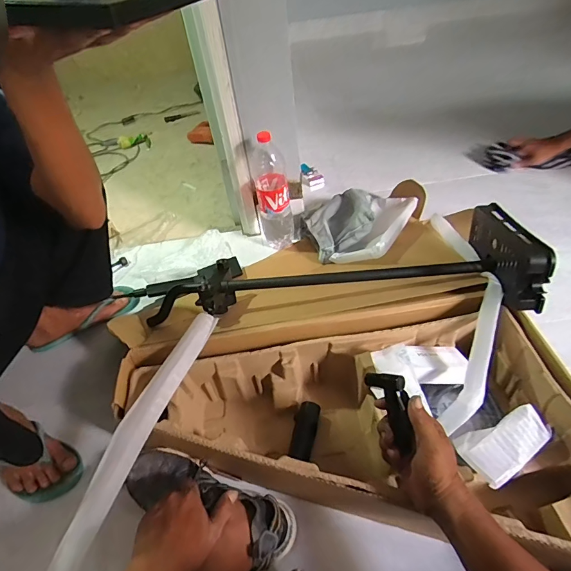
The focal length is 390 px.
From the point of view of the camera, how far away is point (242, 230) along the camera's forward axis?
1.178 meters

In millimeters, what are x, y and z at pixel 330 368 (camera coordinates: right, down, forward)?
(89, 164, 765)

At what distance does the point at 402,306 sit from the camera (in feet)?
2.523

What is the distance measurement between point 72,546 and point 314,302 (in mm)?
579

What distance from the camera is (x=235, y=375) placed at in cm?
72.2

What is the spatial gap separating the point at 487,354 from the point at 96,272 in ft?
2.635

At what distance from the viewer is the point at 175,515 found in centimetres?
49.6

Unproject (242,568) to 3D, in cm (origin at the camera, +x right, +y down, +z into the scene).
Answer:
(-5.8, 38.1, 51.2)

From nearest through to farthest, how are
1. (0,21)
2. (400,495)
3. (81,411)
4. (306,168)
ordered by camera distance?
(400,495) → (0,21) → (81,411) → (306,168)

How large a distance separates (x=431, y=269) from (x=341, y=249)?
0.275 metres

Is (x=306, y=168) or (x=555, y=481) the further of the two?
(x=306, y=168)

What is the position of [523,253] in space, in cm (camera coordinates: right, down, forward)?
(42.4, -5.7, 68.4)

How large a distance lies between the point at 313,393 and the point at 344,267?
0.351m

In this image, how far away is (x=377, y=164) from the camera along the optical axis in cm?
157.5

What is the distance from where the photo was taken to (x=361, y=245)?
40.36 inches

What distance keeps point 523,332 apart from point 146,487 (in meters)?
0.702

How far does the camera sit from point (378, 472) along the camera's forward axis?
666 mm

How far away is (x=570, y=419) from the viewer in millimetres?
597

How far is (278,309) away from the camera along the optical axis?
84.5cm

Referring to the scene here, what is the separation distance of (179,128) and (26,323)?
1304 mm

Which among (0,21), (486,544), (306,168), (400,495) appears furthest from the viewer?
(306,168)

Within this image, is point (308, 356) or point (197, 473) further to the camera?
point (308, 356)
